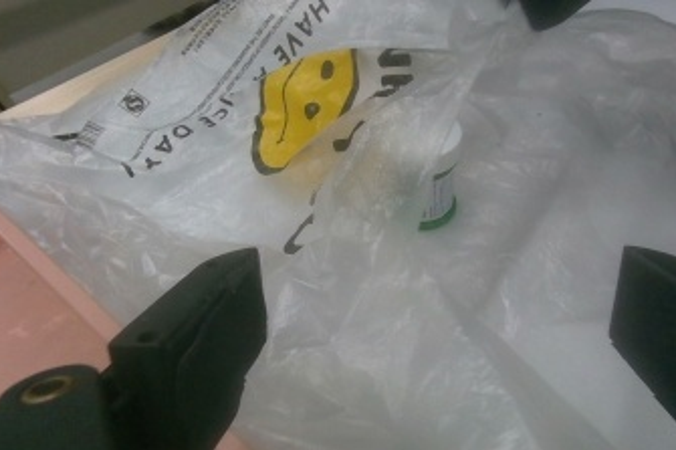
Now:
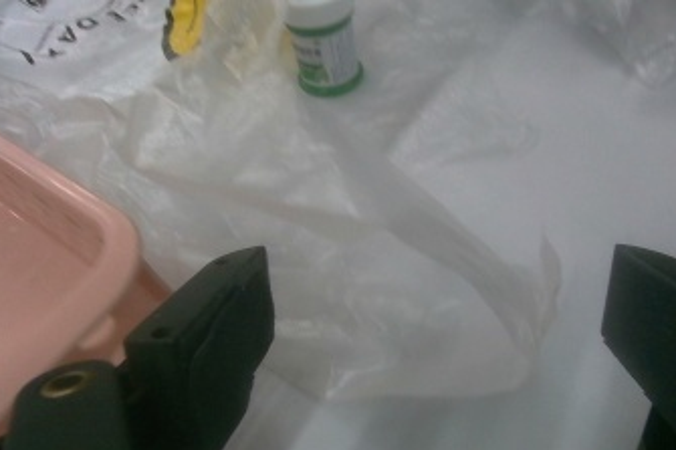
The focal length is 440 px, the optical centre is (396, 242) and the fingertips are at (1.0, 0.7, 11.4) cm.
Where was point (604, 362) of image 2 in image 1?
out of view
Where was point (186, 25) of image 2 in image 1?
[277, 135]
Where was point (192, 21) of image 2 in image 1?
[283, 131]
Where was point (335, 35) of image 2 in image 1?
[441, 179]
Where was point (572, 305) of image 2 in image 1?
out of view
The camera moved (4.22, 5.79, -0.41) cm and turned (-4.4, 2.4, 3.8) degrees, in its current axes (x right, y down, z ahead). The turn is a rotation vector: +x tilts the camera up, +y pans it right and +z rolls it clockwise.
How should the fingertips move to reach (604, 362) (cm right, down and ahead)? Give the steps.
Same point in image 1: out of view, so can't triangulate
Depth by eye ≈ 16.7 cm
Right of the camera = (x − centre x) × depth ÷ focal length = (604 − 396) × 16.7 ÷ 440 = 7.9 cm
Down from the camera = (y − centre y) × depth ÷ focal length = (362 − 242) × 16.7 ÷ 440 = 4.6 cm
From the fingertips = (right, down, depth) − fingertips = (7.9, 4.6, 16.7) − (1.0, 0.7, 11.4) = (6.9, 3.9, 5.3) cm
Between the fingers? no
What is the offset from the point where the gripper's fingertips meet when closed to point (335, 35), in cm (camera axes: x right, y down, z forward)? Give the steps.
Same point in image 1: (441, 179)
Lens distortion: small
Without the rotation = (441, 179) rotated by (4.4, -2.4, -3.8) degrees = (418, 142)
Shift in y = 142 − 35 = 107 px
Pixels from centre = 142 − 242 = -100 px
Depth = (focal length × move down − pixels from centre × move ahead) ÷ shift = (440 × 5.79 − (-100) × (-0.41)) ÷ 107 = (2547.6 − 41) ÷ 107 = 2506.6 ÷ 107 = 23.4 cm
Right of the camera ≈ -3.2 cm
Down from the camera ≈ -11.2 cm
From the fingertips = (right, down, depth) − fingertips = (-3.2, -11.2, 23.4) − (1.0, 0.7, 11.4) = (-4.2, -11.9, 12.0) cm
Between the fingers? no
